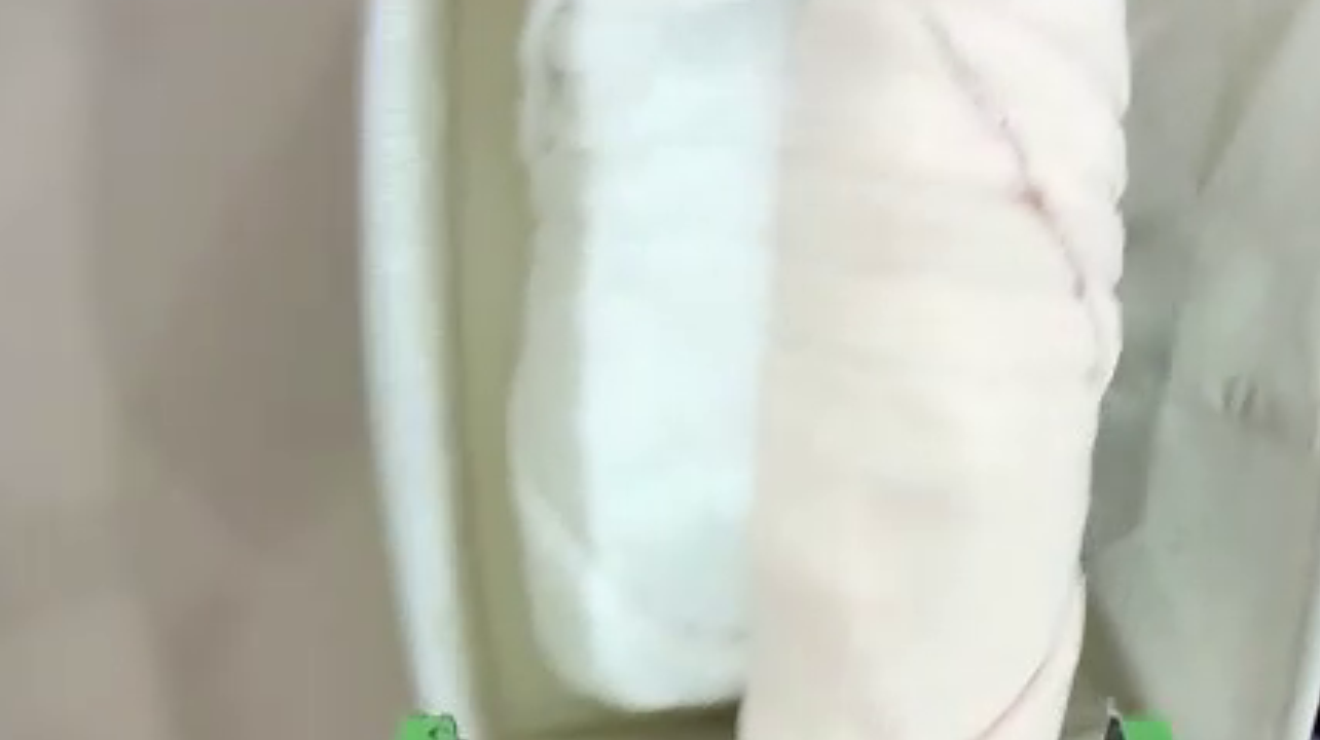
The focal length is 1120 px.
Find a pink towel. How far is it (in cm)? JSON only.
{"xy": [948, 232], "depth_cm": 21.5}
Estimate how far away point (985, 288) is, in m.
0.217
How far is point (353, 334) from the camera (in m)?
0.308
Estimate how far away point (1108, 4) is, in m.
0.214
